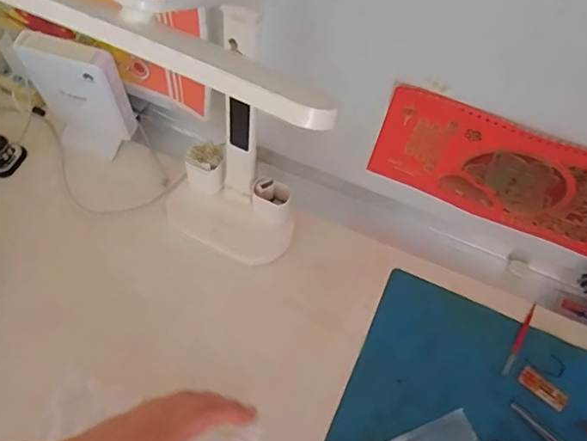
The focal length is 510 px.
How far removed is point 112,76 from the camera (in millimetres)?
593

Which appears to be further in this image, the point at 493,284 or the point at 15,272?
the point at 493,284

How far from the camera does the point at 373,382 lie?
585 millimetres

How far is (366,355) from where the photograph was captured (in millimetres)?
598

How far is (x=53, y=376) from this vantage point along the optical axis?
56.5cm

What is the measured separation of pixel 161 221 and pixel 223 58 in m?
0.338

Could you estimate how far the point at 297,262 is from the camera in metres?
0.636

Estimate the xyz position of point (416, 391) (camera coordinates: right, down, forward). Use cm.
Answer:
(13.7, 19.1, 58.2)

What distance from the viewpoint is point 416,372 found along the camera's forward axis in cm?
59.3

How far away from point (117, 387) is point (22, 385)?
0.338 ft

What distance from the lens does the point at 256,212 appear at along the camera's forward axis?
64.2cm

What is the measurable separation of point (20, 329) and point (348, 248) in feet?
1.327

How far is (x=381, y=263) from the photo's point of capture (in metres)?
0.652

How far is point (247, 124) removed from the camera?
1.791ft

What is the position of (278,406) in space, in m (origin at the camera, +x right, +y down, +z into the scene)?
(-0.017, 0.205, 0.570)

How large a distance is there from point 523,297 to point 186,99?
1.628ft

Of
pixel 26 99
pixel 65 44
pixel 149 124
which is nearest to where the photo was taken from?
pixel 65 44

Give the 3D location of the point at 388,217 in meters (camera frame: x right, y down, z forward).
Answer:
(0.126, -0.004, 0.689)

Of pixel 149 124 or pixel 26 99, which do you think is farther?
pixel 149 124

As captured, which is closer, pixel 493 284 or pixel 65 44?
pixel 65 44

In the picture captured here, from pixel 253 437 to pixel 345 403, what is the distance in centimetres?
10.7

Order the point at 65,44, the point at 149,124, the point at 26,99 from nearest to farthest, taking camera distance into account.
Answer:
the point at 65,44, the point at 26,99, the point at 149,124

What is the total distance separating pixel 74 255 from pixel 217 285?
17.9 centimetres
